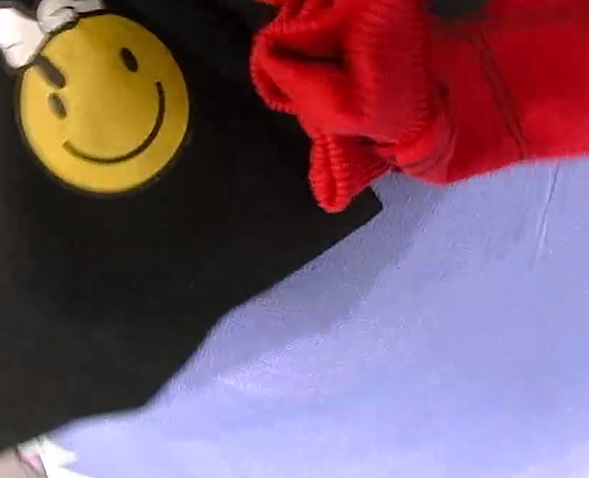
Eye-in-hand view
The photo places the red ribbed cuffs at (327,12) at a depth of 8 cm.
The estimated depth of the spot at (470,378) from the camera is 20 cm.
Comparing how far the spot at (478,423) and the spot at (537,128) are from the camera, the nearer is the spot at (537,128).
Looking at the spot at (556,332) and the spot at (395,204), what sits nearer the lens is the spot at (395,204).
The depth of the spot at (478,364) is 20 cm.
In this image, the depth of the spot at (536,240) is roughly 17 cm.
